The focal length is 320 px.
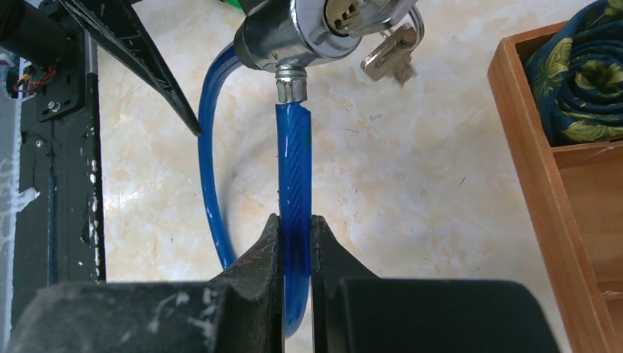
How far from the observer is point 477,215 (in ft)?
0.798

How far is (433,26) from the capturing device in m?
0.287

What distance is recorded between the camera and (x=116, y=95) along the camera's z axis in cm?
38.6

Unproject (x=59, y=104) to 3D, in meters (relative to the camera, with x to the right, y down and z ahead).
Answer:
(-0.317, -0.093, 0.395)

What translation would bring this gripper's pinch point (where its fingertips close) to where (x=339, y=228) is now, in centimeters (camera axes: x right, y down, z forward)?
(2.7, 2.2, 12.3)

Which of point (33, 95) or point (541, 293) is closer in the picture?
point (541, 293)

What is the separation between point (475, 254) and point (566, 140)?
0.098 metres

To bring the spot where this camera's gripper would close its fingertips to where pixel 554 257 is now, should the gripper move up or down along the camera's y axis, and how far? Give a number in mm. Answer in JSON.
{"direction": "down", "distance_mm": 31}

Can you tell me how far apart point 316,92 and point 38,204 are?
35.4 centimetres

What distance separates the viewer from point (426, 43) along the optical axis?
286 millimetres

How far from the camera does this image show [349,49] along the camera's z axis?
0.100 m

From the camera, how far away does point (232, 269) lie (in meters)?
0.085

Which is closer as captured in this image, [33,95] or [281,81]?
[281,81]

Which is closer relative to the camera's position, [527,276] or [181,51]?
[527,276]

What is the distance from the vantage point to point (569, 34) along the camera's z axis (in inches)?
7.26

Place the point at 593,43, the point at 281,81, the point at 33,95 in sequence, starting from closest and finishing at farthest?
the point at 281,81 → the point at 593,43 → the point at 33,95

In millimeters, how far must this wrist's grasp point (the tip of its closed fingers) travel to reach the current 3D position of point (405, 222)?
135

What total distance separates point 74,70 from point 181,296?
1.619ft

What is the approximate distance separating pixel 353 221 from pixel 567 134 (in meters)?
0.157

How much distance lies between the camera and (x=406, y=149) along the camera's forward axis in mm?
270

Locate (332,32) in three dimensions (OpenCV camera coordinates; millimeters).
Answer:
(6, -43, 94)

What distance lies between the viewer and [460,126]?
261mm

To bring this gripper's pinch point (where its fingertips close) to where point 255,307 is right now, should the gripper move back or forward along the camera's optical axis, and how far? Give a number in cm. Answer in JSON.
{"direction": "back", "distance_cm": 10.5}

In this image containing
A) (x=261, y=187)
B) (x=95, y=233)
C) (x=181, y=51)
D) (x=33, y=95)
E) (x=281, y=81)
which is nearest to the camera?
(x=281, y=81)

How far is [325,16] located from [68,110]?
43.0 cm

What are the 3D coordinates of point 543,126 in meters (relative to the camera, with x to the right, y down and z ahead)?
(0.146, -0.033, 0.198)

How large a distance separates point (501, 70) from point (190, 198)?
11.57 inches
